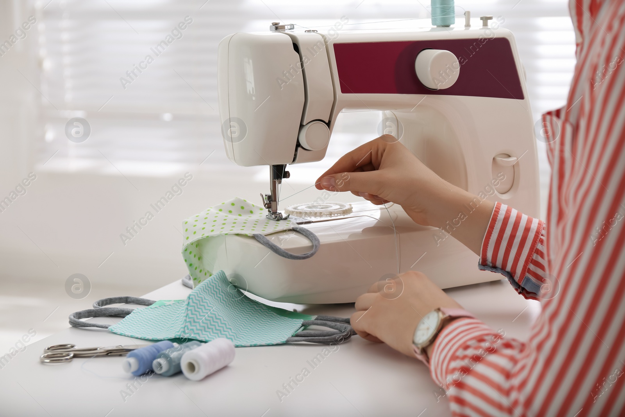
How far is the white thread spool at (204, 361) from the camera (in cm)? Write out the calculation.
Endpoints: (182, 371), (234, 345)
True span ≈ 5.2 cm
Span in the image = √((234 - 182)² + (371 - 345)²) = 58 px
Focal length ≈ 1310 px
Depth = focal length × true span / span in the image = 1310 × 5.2 / 58 = 117.4 cm
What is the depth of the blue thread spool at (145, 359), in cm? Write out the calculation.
Endpoints: (124, 369), (173, 344)
True span ≈ 5.0 cm
Span in the image = √((173 - 124)² + (369 - 344)²) = 55 px
Depth = focal length × true span / span in the image = 1310 × 5.0 / 55 = 119.1 cm
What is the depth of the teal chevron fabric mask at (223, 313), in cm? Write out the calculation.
Endpoints: (109, 328), (312, 317)
True span ≈ 20.0 cm
Span in the image = √((312 - 109)² + (328 - 317)²) = 203 px
Depth = focal length × true span / span in the image = 1310 × 20.0 / 203 = 129.1 cm
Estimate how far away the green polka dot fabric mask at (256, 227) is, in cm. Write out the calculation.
Endpoints: (188, 270), (318, 238)
True span ≈ 14.1 cm
Span in the image = √((318 - 188)² + (270 - 238)²) = 134 px
Depth = focal length × true span / span in the image = 1310 × 14.1 / 134 = 137.8 cm
